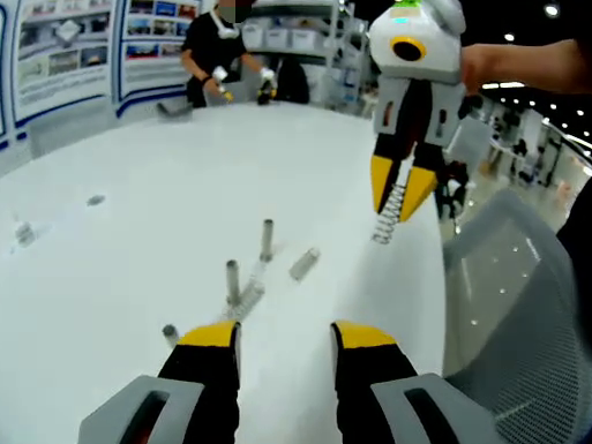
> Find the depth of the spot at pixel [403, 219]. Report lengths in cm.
18.3 centimeters
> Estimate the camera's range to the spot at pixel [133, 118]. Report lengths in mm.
1762 millimeters
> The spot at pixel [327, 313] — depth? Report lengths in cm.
25.5 centimeters
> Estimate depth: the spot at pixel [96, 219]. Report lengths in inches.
12.2 inches
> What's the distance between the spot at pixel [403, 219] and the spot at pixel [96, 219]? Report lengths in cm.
43.5 centimeters
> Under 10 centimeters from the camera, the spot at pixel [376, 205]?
no
